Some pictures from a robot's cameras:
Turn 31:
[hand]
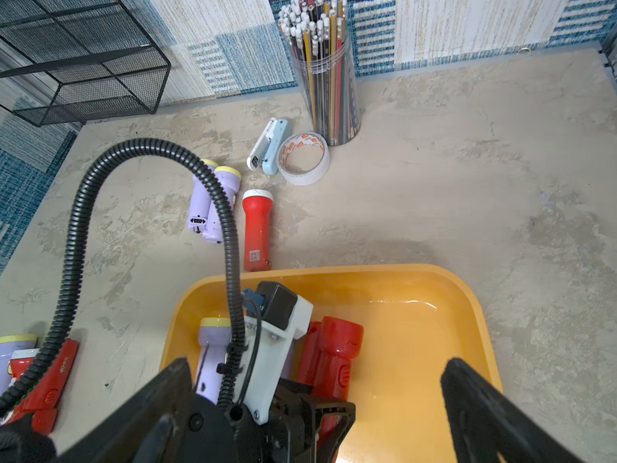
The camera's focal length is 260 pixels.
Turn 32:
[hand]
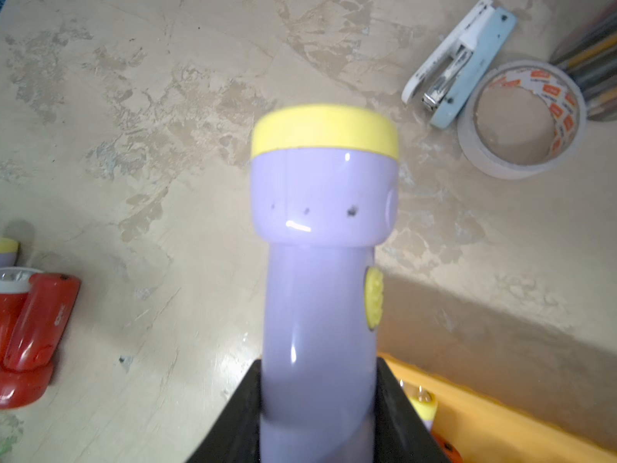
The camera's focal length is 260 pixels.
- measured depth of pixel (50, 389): 305 mm
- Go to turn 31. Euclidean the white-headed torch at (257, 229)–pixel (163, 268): 193 mm
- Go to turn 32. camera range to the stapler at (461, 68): 222 mm
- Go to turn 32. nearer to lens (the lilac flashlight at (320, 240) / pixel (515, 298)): the lilac flashlight at (320, 240)
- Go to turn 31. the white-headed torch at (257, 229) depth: 400 mm
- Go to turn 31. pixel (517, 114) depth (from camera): 389 mm
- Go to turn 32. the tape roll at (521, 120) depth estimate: 233 mm
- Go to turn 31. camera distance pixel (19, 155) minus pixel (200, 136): 85 mm
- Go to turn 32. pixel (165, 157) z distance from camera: 301 mm
